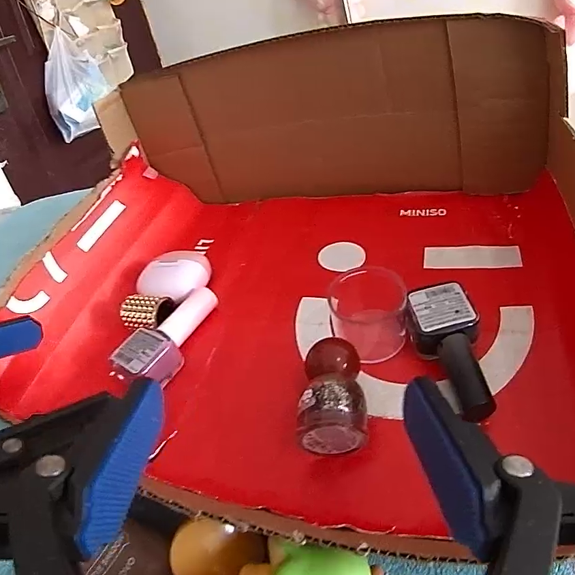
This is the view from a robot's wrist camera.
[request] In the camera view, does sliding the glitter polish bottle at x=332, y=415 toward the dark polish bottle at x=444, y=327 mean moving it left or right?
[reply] right
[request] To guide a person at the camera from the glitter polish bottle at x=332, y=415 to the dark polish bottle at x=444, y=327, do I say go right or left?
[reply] right
